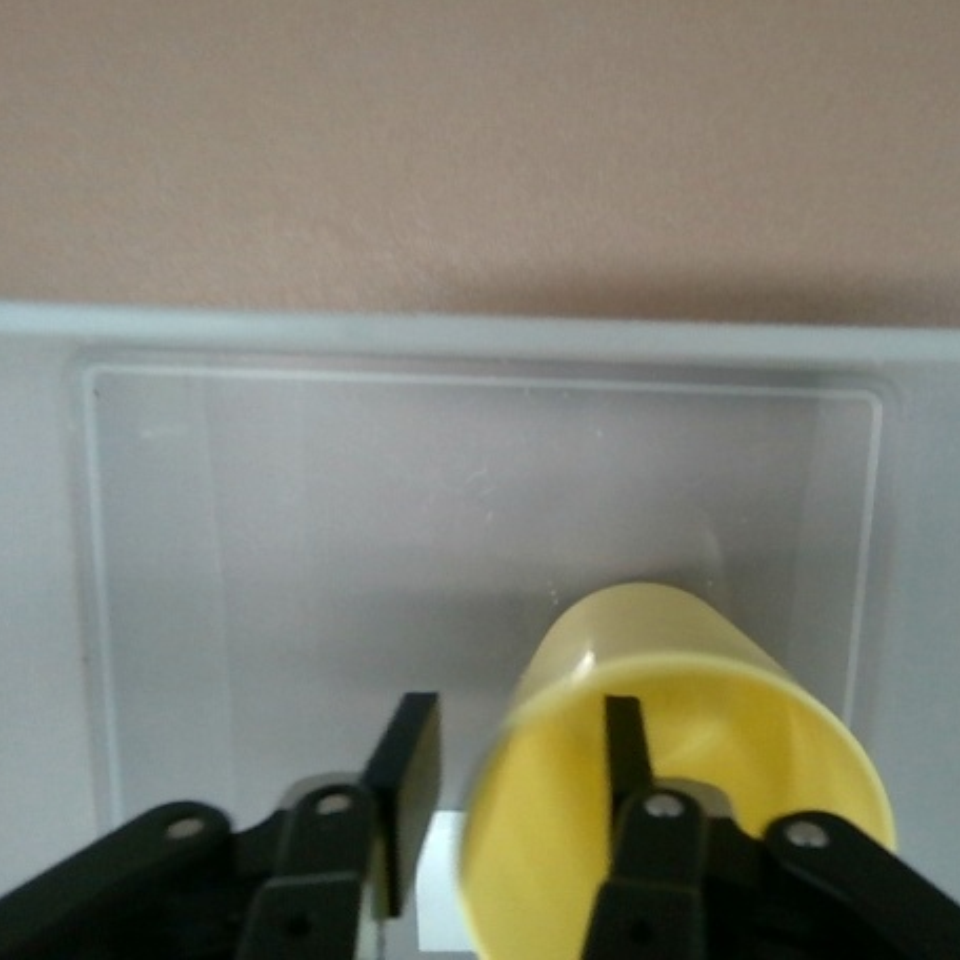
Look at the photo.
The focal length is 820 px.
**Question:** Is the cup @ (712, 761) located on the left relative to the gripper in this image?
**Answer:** No

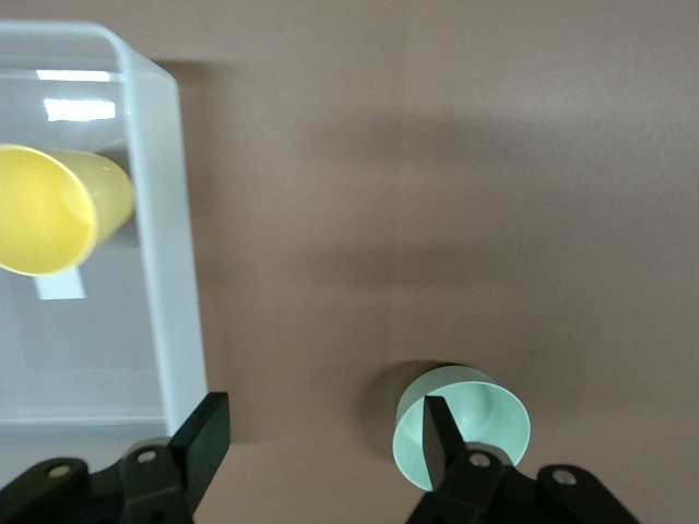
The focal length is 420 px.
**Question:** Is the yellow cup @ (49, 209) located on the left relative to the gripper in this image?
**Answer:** Yes

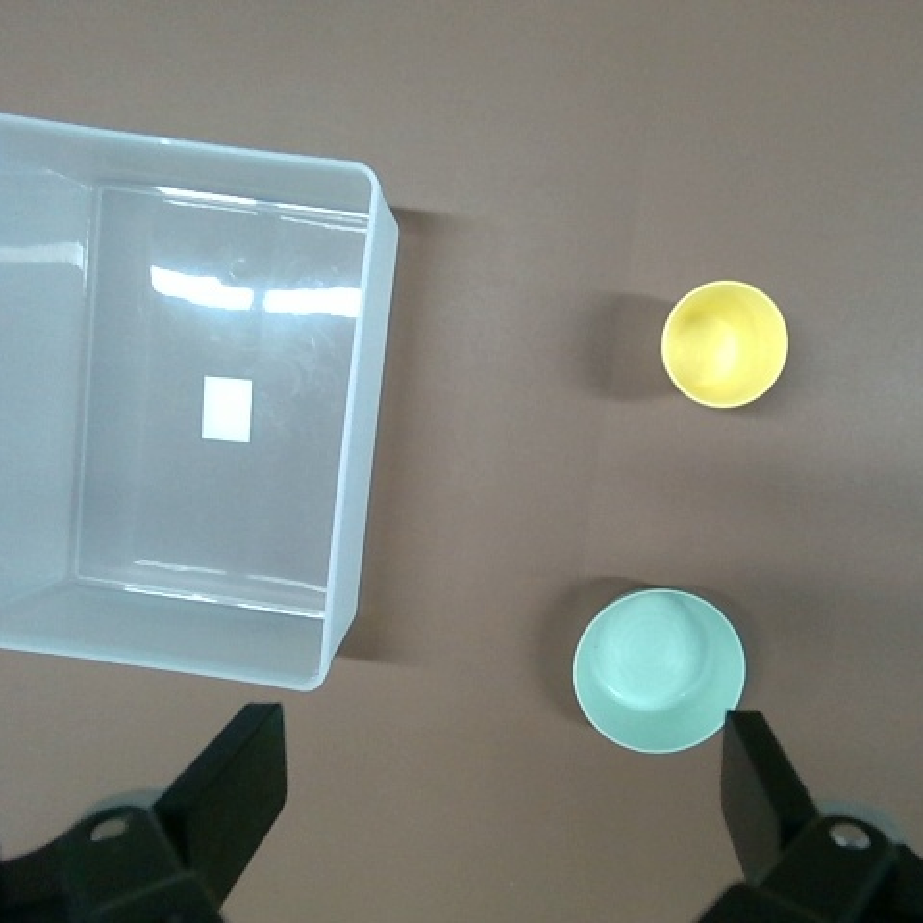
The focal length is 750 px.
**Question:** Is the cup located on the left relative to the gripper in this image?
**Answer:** No

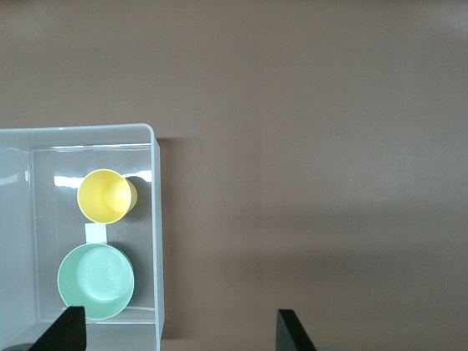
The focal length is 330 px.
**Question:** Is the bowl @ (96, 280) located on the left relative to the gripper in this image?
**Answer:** Yes

